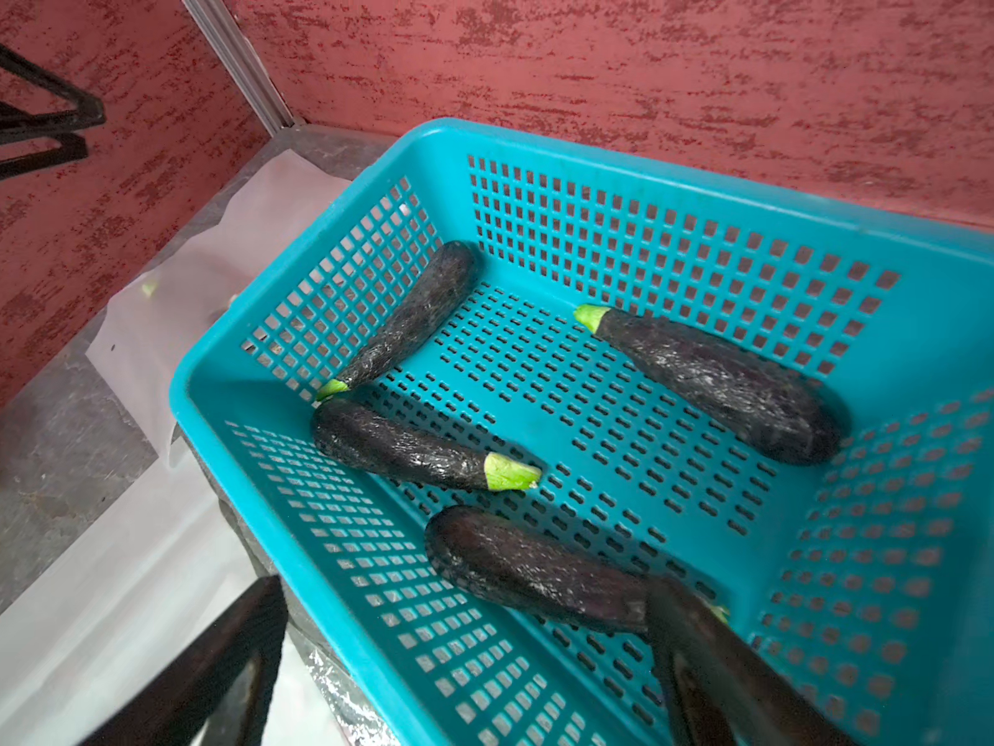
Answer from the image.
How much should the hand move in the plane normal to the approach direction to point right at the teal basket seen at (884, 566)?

14.9 cm to the right, 3.8 cm down.

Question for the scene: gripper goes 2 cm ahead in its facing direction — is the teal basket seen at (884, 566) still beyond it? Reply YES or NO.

YES.

